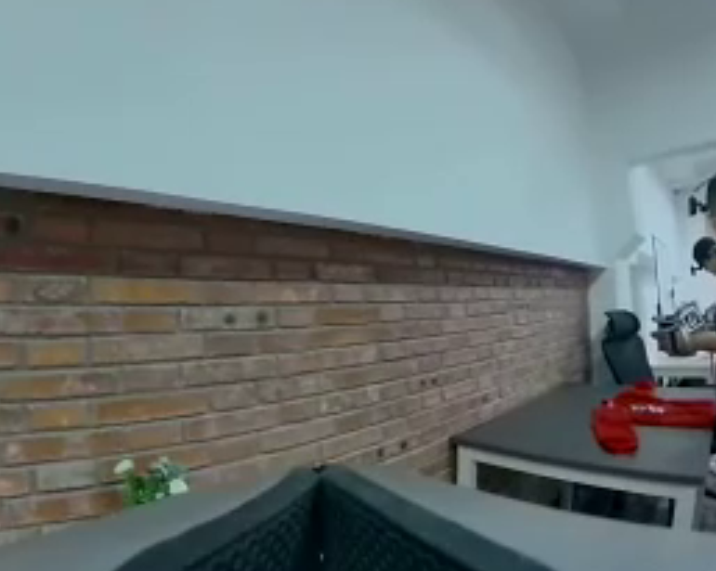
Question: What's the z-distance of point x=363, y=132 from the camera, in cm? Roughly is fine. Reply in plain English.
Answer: Relative to the camera, point x=363, y=132 sits at a depth of 106 cm.

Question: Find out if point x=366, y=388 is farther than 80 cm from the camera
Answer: yes

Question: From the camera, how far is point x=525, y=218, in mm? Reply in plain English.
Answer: The distance from the camera to point x=525, y=218 is 1738 mm.

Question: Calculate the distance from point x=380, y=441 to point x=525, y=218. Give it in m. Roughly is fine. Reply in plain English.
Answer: The estimated distance from point x=525, y=218 to point x=380, y=441 is 1.11 m.

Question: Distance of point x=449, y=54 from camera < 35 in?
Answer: no

